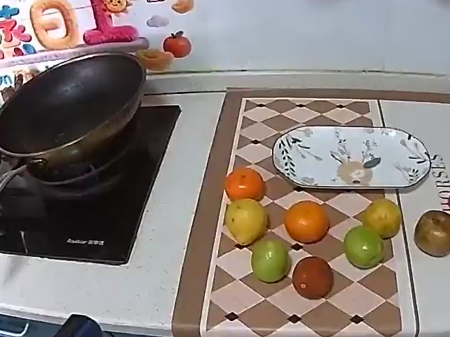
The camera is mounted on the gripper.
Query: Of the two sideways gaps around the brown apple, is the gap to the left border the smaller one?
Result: no
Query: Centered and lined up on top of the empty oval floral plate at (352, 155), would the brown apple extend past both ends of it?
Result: no
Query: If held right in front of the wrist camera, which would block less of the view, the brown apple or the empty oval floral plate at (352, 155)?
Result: the brown apple
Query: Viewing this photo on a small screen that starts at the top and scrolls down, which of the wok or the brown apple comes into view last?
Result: the brown apple
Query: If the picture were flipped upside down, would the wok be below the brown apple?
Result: yes
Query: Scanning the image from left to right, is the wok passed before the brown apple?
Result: yes
